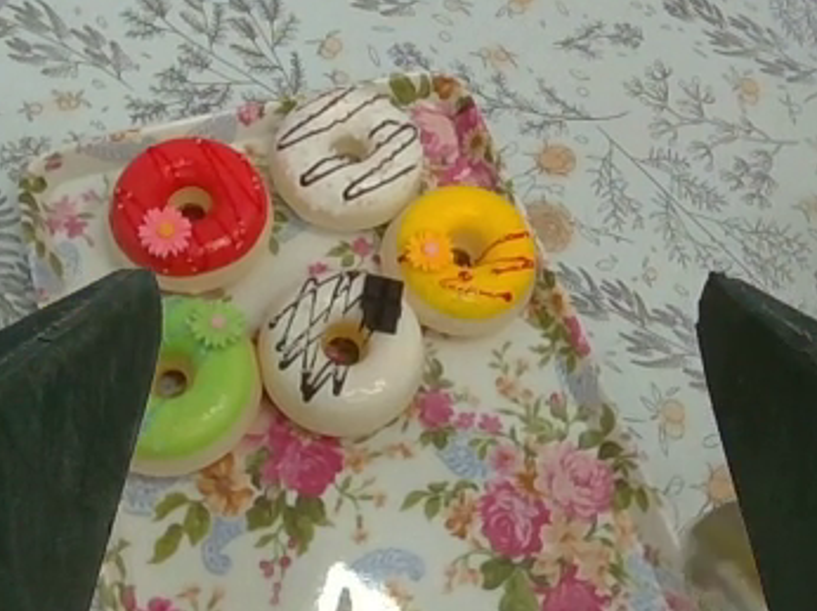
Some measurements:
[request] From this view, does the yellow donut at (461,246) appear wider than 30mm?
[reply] yes
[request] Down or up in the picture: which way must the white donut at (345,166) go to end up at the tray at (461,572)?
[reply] down
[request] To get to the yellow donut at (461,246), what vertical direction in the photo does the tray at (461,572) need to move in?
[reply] up
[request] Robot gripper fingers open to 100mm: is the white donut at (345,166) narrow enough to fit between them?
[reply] yes
